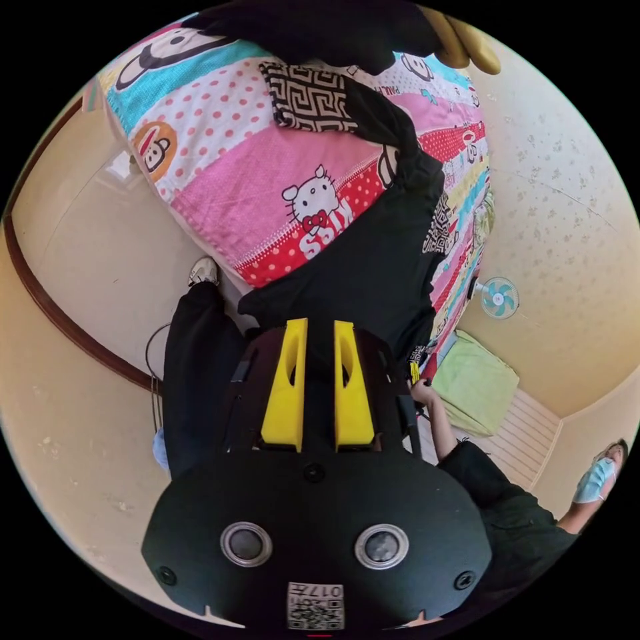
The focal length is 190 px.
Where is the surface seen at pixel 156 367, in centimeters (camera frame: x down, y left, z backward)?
(19.0, 79.5, -67.1)

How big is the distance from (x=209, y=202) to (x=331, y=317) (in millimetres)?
244

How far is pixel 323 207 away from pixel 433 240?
418mm

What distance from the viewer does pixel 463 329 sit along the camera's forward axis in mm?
2079

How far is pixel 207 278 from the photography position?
648 mm

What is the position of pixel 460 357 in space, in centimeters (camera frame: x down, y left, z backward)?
(37.8, -169.2, -194.5)

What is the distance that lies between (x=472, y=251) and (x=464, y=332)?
5.001ft

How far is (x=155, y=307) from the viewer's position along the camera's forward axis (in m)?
0.584

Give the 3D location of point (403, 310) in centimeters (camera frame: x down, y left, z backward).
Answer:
(-4.7, -22.6, -50.5)

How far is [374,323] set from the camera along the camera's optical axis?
420 mm

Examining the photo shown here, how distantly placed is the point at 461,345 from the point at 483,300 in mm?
929

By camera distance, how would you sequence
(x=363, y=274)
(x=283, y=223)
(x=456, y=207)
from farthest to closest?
(x=456, y=207) > (x=363, y=274) > (x=283, y=223)

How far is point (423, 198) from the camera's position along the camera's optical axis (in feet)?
1.138

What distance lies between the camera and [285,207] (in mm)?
201

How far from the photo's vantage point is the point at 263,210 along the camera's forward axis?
19.1 centimetres

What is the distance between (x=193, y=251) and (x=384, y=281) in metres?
0.713

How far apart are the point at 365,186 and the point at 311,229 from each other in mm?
137

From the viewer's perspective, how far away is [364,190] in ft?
0.855

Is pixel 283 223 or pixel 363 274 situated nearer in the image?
pixel 283 223

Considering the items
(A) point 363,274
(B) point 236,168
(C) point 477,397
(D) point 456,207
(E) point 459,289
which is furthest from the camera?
(C) point 477,397

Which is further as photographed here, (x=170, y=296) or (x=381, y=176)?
(x=170, y=296)

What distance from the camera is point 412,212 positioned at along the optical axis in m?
0.347

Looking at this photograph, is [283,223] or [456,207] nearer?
[283,223]
